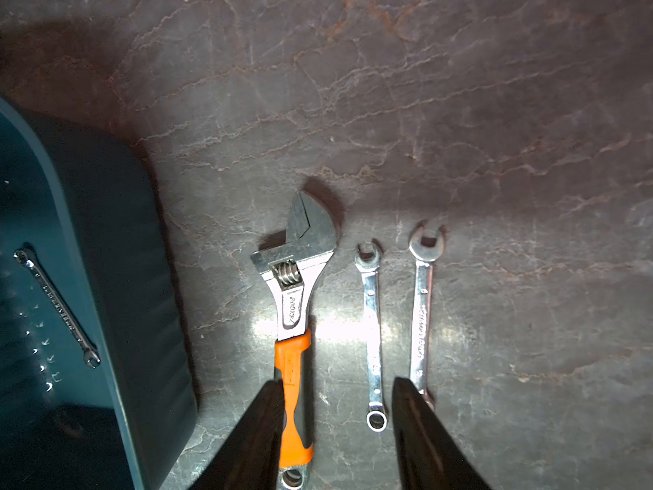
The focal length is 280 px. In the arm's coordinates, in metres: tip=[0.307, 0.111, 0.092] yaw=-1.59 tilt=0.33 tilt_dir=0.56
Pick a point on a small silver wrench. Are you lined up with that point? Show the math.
Small silver wrench: at (367, 266)
Where the gripper would land: (360, 301)
Error right in the picture: about 0.004 m
Error up in the picture: about 0.022 m
Picture right, in the arm's axes = (cos(yaw), sin(yaw)) = (cos(-1.59), sin(-1.59)) = (-0.019, -1.000)
Picture up, in the arm's axes = (-sin(yaw), cos(yaw)) = (1.000, -0.019)
Move = error right * picture right + error up * picture up = 0.004 * (-0.019, -1.000) + 0.022 * (1.000, -0.019) = (0.022, -0.004) m
Target = tip + move = (0.307, 0.111) + (0.022, -0.004) = (0.329, 0.107) m
Distance to move = sqrt(0.022^2 + (-0.004)^2) = 0.022 m
Lined up (within 0.02 m)? 0.022 >= 0.02, so no
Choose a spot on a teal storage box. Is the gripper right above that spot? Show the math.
Teal storage box: at (52, 422)
Where the gripper would land: (360, 301)
Error right in the picture: about -0.249 m
Error up in the picture: about -0.113 m
Picture right, in the arm's axes = (cos(yaw), sin(yaw)) = (cos(-1.59), sin(-1.59)) = (-0.019, -1.000)
Picture up, in the arm's axes = (-sin(yaw), cos(yaw)) = (1.000, -0.019)
Move = error right * picture right + error up * picture up = -0.249 * (-0.019, -1.000) + (-0.113) * (1.000, -0.019) = (-0.108, 0.251) m
Target = tip + move = (0.307, 0.111) + (-0.108, 0.251) = (0.199, 0.362) m
Distance to move = sqrt((-0.108)^2 + 0.251^2) = 0.273 m
Lined up (within 0.02 m)? 0.273 >= 0.02, so no
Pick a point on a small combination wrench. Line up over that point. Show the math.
Small combination wrench: at (25, 256)
Where the gripper would land: (360, 301)
Error right in the picture: about -0.247 m
Error up in the picture: about 0.017 m
Picture right, in the arm's axes = (cos(yaw), sin(yaw)) = (cos(-1.59), sin(-1.59)) = (-0.019, -1.000)
Picture up, in the arm's axes = (-sin(yaw), cos(yaw)) = (1.000, -0.019)
Move = error right * picture right + error up * picture up = -0.247 * (-0.019, -1.000) + 0.017 * (1.000, -0.019) = (0.022, 0.247) m
Target = tip + move = (0.307, 0.111) + (0.022, 0.247) = (0.329, 0.358) m
Distance to move = sqrt(0.022^2 + 0.247^2) = 0.248 m
Lined up before the move (within 0.02 m)? 0.248 >= 0.02, so no
